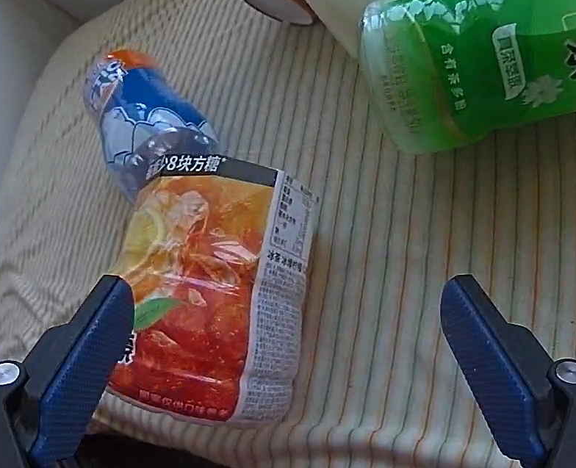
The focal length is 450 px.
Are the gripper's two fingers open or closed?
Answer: They are open, with a gap between them.
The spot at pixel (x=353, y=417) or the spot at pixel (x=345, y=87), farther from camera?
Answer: The spot at pixel (x=345, y=87)
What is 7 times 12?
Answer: 84
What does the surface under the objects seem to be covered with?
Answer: Striped fabric
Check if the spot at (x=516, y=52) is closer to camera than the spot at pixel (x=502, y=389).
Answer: No
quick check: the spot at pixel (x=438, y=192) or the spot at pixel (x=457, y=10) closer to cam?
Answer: The spot at pixel (x=457, y=10)
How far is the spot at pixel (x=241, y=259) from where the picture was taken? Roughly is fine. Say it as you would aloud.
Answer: Sixteen centimetres
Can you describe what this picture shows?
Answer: A gripper is open over a striped cloth surface on which lie a bottle with a red and orange label and a blue piece, a green bottle and part of a whitish object.
